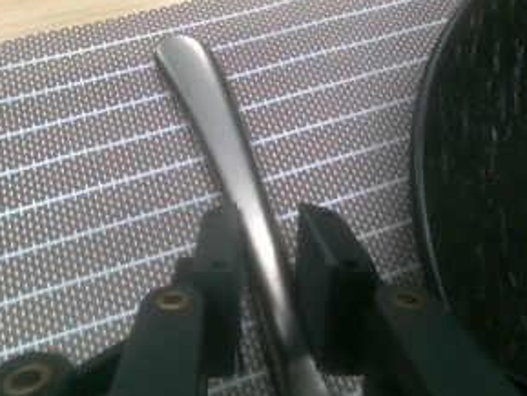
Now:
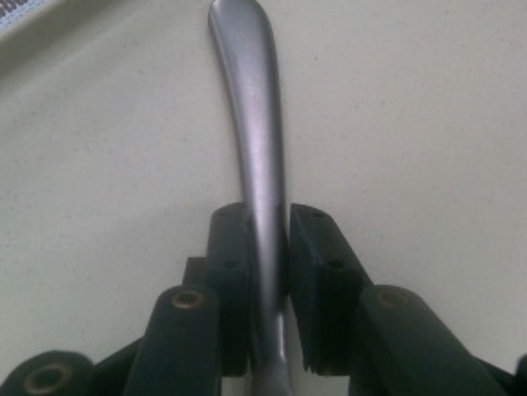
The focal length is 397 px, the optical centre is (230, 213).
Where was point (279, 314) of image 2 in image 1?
moved
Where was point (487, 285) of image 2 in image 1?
out of view
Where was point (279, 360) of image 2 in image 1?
moved
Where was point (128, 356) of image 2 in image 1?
on the gripper
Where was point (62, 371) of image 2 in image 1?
on the gripper
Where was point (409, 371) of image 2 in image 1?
on the gripper
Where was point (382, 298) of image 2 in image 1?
on the gripper
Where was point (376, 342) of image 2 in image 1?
on the gripper
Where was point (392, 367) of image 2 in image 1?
on the gripper
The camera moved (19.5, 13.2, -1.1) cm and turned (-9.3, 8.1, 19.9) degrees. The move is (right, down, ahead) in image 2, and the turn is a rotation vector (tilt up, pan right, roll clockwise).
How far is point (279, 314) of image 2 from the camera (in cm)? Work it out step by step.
In image 1: it moved, so can't triangulate
Estimated depth ≈ 9.2 cm
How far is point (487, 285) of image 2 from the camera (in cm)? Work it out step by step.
In image 1: out of view, so can't triangulate
Estimated depth ≈ 11.9 cm
